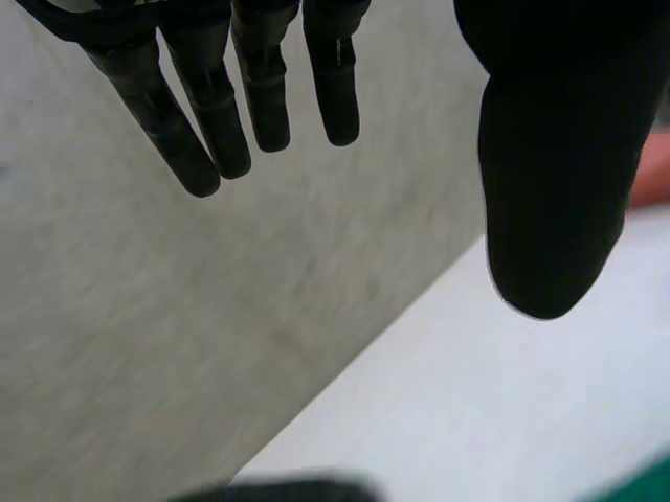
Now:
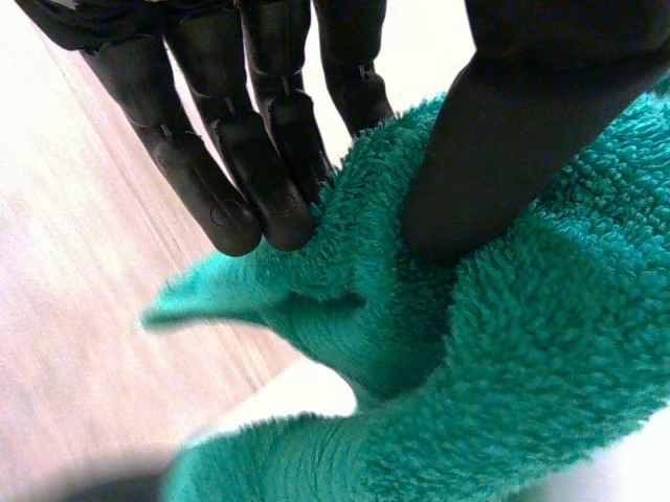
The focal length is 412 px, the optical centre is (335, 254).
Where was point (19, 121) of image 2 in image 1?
[34, 135]
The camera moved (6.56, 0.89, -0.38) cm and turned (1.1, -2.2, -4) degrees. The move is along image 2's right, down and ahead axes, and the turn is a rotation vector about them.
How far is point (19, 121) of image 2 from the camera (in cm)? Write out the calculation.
In image 1: (34, 135)
Lens distortion: small
Corrected for the turn = (34, 135) rotated by (-1.1, 2.2, 4) degrees = (68, 127)
Parallax in x = 68 - 19 = 49 px
Pixels from centre = 68 - 335 = -267 px
Depth = (focal length * move right - pixels from centre * move ahead) / parallax = (412 * 6.56 - (-267) * (-0.38)) / 49 = (2702.72 - 101.46) / 49 = 2601.26 / 49 = 53.1 cm
